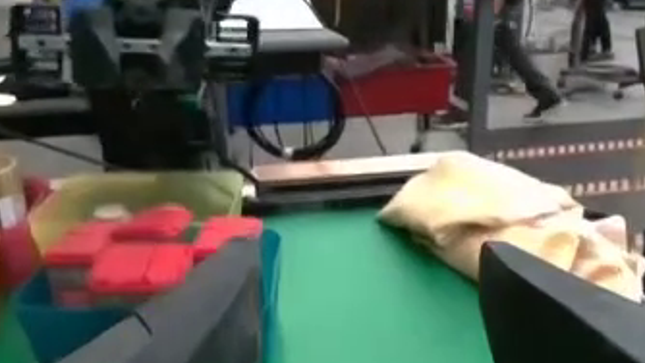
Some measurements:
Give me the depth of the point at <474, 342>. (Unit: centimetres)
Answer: About 50.2 centimetres from the camera.
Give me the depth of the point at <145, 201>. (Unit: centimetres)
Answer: About 67.5 centimetres from the camera.
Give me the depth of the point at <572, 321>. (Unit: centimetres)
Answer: About 7.6 centimetres from the camera.
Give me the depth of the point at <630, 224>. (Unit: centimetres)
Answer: About 263.2 centimetres from the camera.
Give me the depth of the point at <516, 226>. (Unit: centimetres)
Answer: About 57.6 centimetres from the camera.
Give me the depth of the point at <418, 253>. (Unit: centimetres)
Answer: About 64.1 centimetres from the camera.
